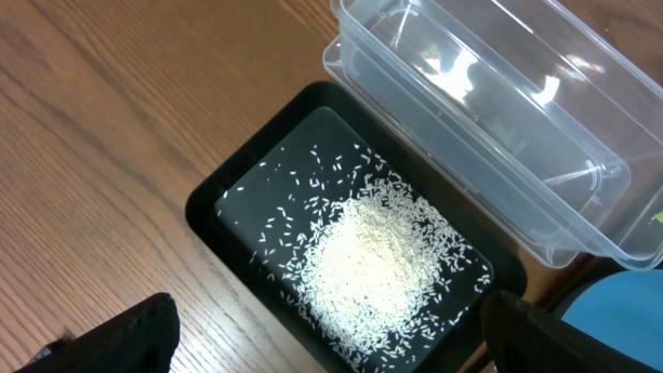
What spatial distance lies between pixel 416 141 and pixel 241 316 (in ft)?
0.780

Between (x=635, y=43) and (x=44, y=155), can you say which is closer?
(x=44, y=155)

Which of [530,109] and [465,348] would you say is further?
[530,109]

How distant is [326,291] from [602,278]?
263mm

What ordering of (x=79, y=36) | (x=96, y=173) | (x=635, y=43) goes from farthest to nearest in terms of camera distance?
(x=635, y=43) > (x=79, y=36) > (x=96, y=173)

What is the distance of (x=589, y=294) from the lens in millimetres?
335

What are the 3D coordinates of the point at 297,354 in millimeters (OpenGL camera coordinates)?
(-31, -155, -323)

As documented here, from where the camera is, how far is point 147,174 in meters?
0.343

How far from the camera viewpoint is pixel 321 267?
33.6 cm

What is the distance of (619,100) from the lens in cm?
30.0

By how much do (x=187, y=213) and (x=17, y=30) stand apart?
27.2 centimetres

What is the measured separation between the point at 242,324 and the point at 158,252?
106 millimetres

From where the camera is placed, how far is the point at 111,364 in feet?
0.224

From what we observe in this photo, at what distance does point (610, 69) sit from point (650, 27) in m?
0.201

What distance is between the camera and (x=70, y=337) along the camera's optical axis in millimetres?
316

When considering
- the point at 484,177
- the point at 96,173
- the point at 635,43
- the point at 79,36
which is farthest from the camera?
the point at 635,43

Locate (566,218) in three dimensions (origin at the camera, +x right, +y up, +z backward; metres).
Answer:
(0.174, -0.024, -0.260)

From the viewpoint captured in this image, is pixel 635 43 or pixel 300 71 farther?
pixel 635 43

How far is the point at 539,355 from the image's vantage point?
0.228 feet

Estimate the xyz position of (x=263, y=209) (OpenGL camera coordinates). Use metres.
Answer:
(-0.066, -0.022, -0.342)

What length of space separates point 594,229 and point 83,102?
1.540ft

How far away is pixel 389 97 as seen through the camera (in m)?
0.327

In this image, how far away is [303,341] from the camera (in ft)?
1.063
